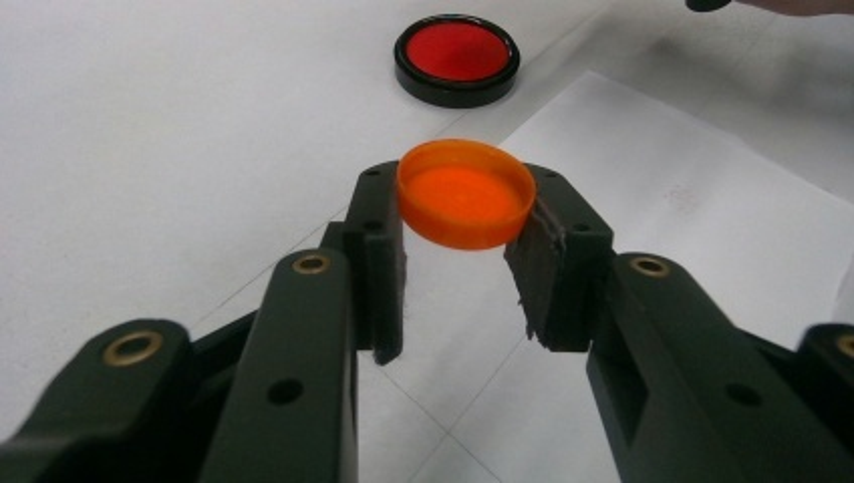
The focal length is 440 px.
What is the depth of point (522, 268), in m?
0.105
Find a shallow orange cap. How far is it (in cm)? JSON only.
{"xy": [468, 206], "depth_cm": 10.5}
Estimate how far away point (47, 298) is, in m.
0.162
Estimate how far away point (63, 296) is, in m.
0.163
